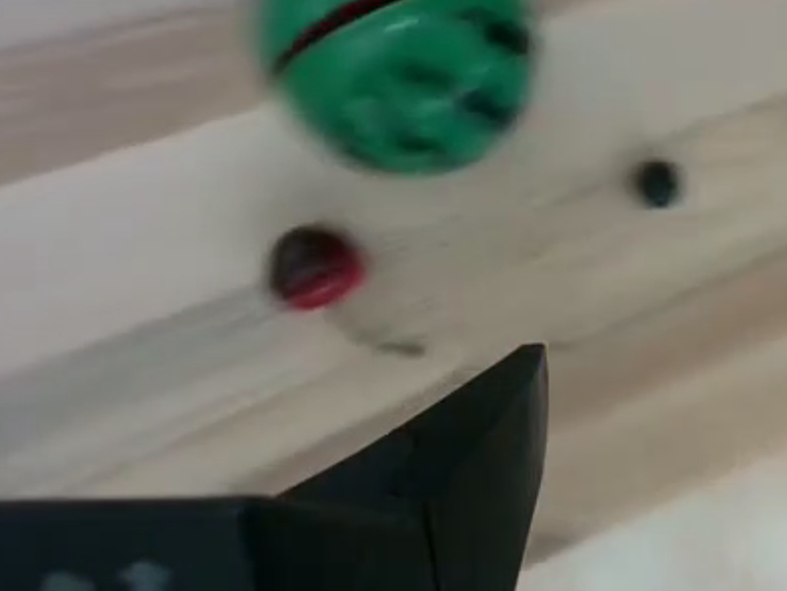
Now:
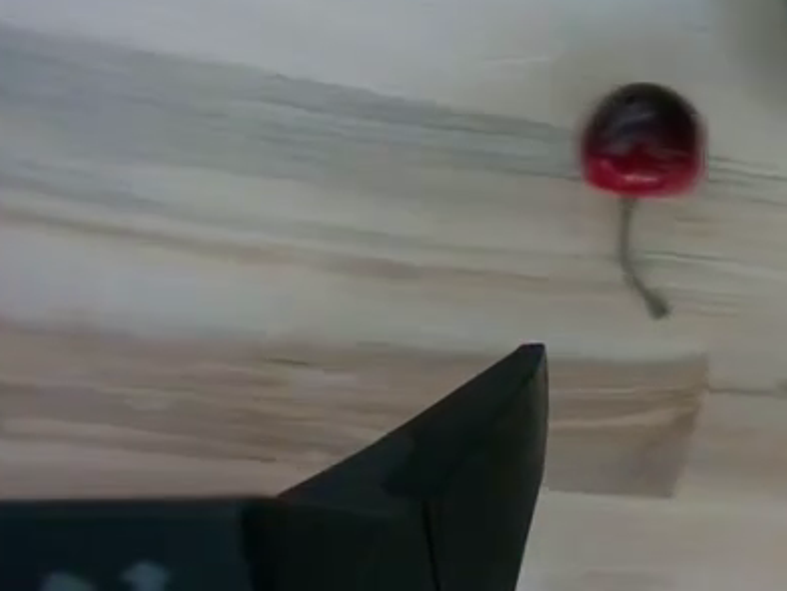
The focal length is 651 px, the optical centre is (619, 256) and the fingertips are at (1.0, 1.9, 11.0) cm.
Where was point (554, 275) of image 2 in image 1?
[325, 371]
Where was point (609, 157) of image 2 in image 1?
[296, 289]
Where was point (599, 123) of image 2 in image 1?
[277, 272]
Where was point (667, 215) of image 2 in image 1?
[377, 291]
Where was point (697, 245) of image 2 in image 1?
[414, 295]
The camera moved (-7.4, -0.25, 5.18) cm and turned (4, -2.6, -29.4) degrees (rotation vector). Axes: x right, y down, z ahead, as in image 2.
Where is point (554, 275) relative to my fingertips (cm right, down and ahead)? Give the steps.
Match in image 1: (325, 371)
Lens distortion: small
With the camera's turn undone = (325, 371) rotated by (-4, 2.6, 29.4) degrees = (328, 263)
Disparity in x = 328 - 554 = -226 px
Pixels from centre = 328 - 619 = -291 px
Depth = (focal length · move right - pixels from centre · move ahead) / disparity = (651 · (-7.4) - (-291) · 5.18) / (-226) = (-4817.4 - (-1507.38)) / (-226) = -3310.02 / (-226) = 14.6 cm
Right of the camera = (x - centre x) · depth / focal length = (554 - 619) · 14.6 / 651 = -1.5 cm
Down from the camera = (y - centre y) · depth / focal length = (275 - 256) · 14.6 / 651 = 0.4 cm
From the fingertips = (right, down, depth) - fingertips = (-1.5, 0.4, 14.6) - (1.0, 1.9, 11.0) = (-2.5, -1.5, 3.6) cm
Would closing now pinch that exact spot? no
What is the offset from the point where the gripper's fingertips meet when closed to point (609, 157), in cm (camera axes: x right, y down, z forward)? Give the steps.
Match in image 1: (296, 289)
Lens distortion: small
With the camera's turn undone = (296, 289) rotated by (-4, 2.6, 29.4) degrees = (345, 179)
Disparity in x = 345 - 609 = -264 px
Pixels from centre = 345 - 619 = -274 px
Depth = (focal length · move right - pixels from centre · move ahead) / disparity = (651 · (-7.4) - (-274) · 5.18) / (-264) = (-4817.4 - (-1419.32)) / (-264) = -3398.08 / (-264) = 12.9 cm
Right of the camera = (x - centre x) · depth / focal length = (609 - 619) · 12.9 / 651 = -0.2 cm
Down from the camera = (y - centre y) · depth / focal length = (157 - 256) · 12.9 / 651 = -2.0 cm
From the fingertips = (right, down, depth) - fingertips = (-0.2, -2.0, 12.9) - (1.0, 1.9, 11.0) = (-1.2, -3.9, 1.9) cm
Would closing now pinch that exact spot? no
